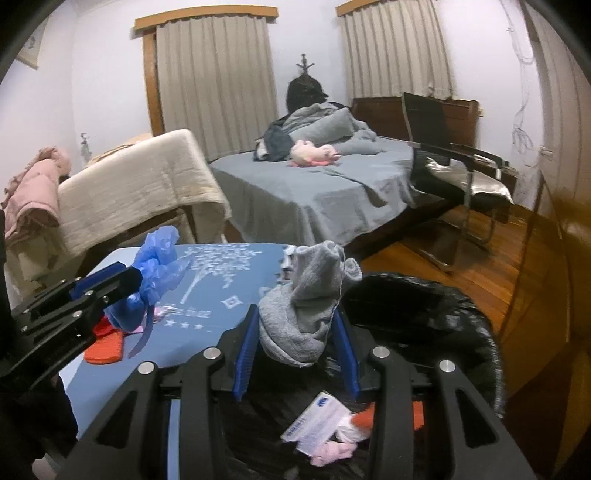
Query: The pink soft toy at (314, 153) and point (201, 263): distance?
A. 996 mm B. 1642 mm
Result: A
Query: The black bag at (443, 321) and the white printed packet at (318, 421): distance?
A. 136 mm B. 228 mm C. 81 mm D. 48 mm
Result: B
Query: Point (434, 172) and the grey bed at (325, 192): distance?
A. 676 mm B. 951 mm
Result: A
